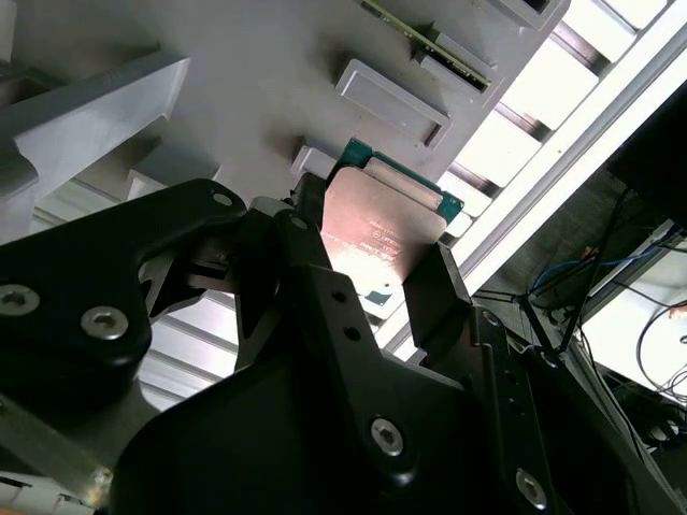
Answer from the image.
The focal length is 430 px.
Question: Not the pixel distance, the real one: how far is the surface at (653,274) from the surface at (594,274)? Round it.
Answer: 22 cm

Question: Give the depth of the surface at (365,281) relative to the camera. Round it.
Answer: 16 cm

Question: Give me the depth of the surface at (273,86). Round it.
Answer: 21 cm

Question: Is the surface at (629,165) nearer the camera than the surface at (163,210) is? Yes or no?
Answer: no

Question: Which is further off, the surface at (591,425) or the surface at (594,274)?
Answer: the surface at (594,274)

